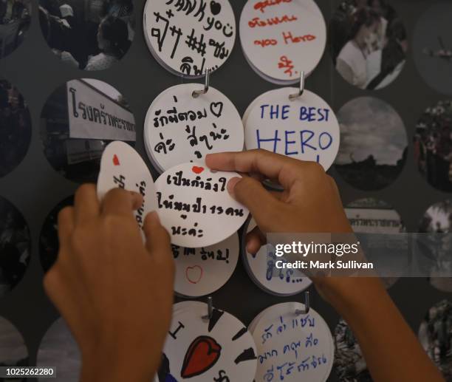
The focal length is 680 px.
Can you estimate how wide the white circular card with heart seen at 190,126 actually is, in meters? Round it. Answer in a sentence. The breadth of the white circular card with heart seen at 190,126 is about 0.09 m.
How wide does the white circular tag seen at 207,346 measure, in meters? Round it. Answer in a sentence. In reality, the white circular tag seen at 207,346 is 0.08 m wide.
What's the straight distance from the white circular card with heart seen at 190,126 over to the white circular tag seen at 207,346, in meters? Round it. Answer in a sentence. As the crow flies, the white circular card with heart seen at 190,126 to the white circular tag seen at 207,346 is 0.21 m.
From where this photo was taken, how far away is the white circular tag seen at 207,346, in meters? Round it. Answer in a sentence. In camera coordinates, the white circular tag seen at 207,346 has a depth of 0.63 m.
